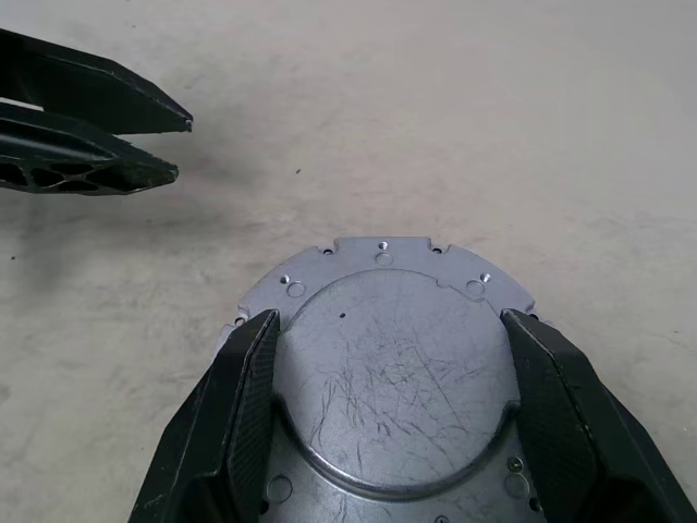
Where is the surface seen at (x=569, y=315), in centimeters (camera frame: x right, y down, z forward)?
(7.0, 1.7, 13.4)

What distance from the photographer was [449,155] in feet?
0.602

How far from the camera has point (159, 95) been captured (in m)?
0.142

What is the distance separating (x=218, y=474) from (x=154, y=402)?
0.066m

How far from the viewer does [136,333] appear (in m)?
0.130

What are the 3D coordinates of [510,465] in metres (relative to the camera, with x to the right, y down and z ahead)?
(0.033, 0.041, 0.085)

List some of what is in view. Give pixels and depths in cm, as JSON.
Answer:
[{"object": "lid", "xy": [386, 360], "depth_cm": 9.8}]

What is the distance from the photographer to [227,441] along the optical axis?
0.064 meters

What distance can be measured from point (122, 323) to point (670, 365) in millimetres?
163

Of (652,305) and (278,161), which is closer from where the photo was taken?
(652,305)

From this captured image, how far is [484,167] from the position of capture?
17.8 centimetres

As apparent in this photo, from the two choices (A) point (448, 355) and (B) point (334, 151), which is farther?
(B) point (334, 151)

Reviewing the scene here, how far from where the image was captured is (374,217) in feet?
0.535

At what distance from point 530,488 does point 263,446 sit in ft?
0.172

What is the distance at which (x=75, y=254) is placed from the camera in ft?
0.491

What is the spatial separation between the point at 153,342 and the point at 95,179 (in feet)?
0.165

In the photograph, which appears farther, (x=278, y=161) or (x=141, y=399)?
(x=278, y=161)

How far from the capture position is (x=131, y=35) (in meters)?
0.258
